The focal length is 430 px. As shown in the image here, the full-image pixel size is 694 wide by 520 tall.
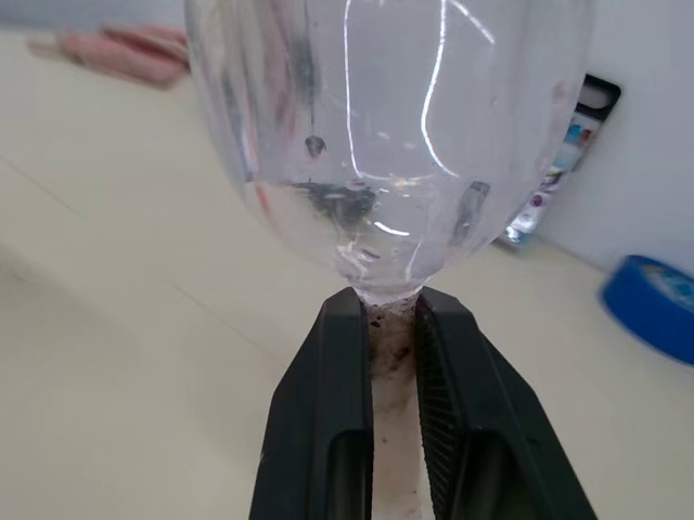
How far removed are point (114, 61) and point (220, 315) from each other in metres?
0.463

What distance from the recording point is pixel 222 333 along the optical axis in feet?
0.818

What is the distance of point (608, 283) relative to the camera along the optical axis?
46.6 centimetres

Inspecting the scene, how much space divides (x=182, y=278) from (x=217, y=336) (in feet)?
0.175

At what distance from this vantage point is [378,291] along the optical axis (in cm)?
8.4

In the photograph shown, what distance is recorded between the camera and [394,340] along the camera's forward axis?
0.086 meters

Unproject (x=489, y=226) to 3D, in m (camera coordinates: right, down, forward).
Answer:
(0.032, -0.007, 0.092)

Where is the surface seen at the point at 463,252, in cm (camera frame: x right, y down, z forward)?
(2.6, -0.1, 9.0)

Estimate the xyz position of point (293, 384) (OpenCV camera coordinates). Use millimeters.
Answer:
(-8, 19, 66)

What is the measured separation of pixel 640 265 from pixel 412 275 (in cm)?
49.1

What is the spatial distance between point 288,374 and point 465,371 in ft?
0.091

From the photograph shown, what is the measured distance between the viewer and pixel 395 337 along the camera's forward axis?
86mm

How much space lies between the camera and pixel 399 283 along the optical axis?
84 mm

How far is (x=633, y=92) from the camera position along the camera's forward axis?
0.441 metres

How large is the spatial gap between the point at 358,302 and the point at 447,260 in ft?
0.067

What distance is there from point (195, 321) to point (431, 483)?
0.677ft

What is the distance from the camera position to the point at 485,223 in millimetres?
90

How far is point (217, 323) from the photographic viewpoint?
0.834ft
